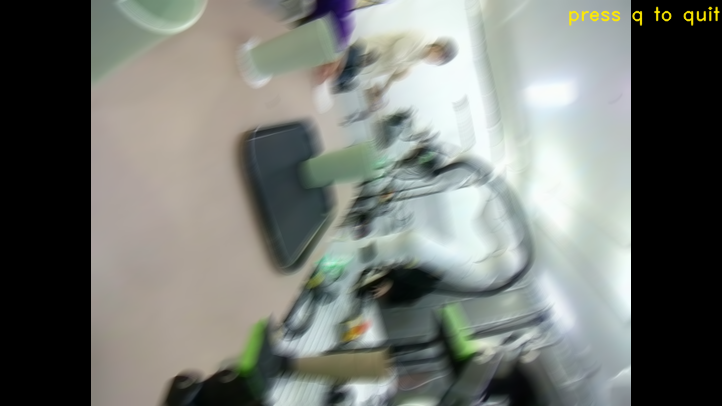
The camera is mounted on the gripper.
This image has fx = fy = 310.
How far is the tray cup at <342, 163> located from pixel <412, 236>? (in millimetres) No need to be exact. 469 mm
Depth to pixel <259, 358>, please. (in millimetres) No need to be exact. 99 mm
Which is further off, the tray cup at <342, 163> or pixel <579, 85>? pixel <579, 85>
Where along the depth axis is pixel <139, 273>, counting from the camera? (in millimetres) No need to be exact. 235 mm
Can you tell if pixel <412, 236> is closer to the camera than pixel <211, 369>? no
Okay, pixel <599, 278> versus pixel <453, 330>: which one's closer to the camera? pixel <453, 330>
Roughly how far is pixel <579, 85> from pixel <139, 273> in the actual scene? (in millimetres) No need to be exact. 3067 mm
